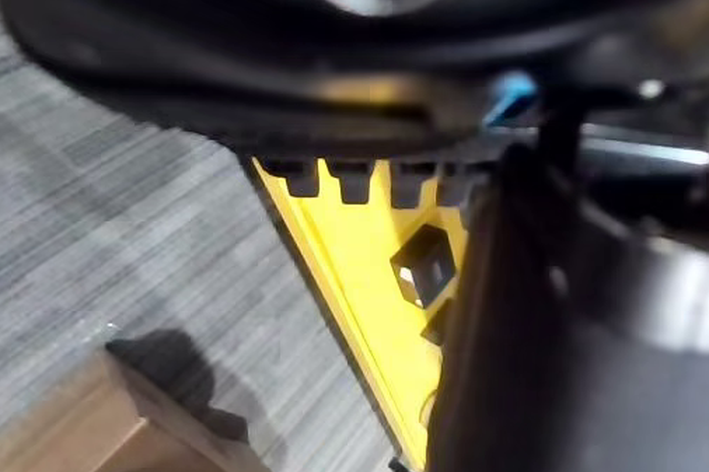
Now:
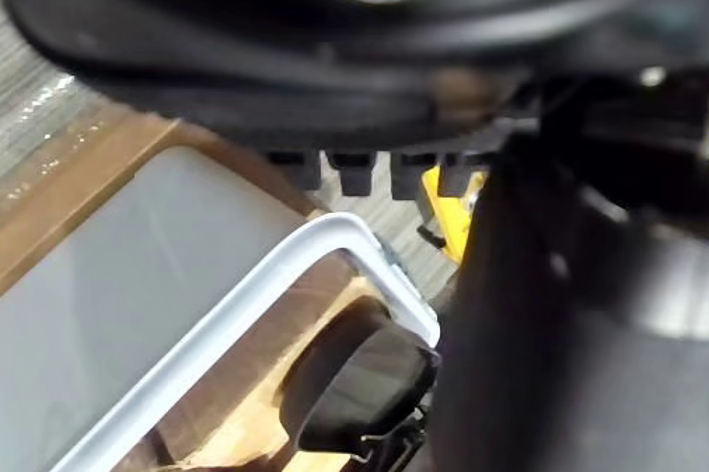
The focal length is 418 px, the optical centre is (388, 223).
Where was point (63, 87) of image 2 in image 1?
[23, 385]
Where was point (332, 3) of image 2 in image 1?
moved
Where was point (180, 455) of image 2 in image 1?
out of view
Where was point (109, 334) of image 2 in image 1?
out of view
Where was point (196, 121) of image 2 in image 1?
on the gripper
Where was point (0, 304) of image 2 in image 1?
out of view
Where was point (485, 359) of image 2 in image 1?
on the gripper
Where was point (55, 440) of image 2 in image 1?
out of view
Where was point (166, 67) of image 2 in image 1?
on the gripper
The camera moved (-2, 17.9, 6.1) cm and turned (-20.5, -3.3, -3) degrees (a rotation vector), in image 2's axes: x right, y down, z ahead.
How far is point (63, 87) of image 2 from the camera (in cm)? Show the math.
Match in image 1: (23, 385)
Lens distortion: small
Corrected for the turn = (23, 385) rotated by (20.5, 3.3, 3) degrees = (80, 208)
Disparity in y = 208 - 87 = 121 px
Pixels from centre = 208 - 223 = -15 px
Depth = (focal length · move down - pixels from centre · move ahead) / disparity = (418 · 17.9 - (-15) · 6.1) / 121 = (7482.2 - (-91.5)) / 121 = 7573.7 / 121 = 62.6 cm
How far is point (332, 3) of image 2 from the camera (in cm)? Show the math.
Match in image 1: it moved, so can't triangulate
Depth ≈ 4.3 cm
